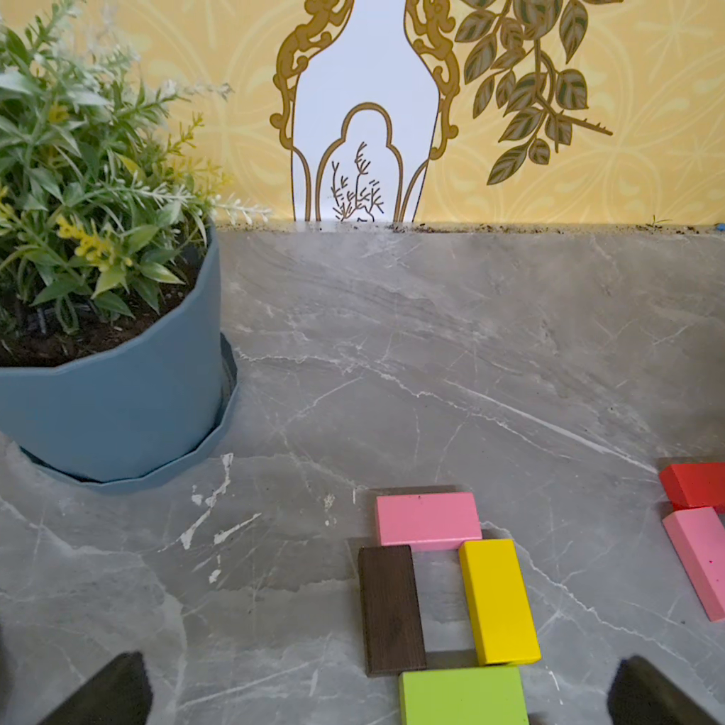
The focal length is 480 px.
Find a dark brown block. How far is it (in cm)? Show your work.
Location: (391, 612)
Opposite edges: (361, 612), (419, 607)
Apparent size = sqrt((419 - 361)^2 + (612 - 607)^2) = 58 px
Real size ≈ 3.0 cm
Distance from the camera = focal length * real size / apparent size = 480 * 3.0 / 58 = 24.8 cm
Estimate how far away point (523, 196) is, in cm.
48.8
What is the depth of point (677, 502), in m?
0.313
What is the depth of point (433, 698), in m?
0.229
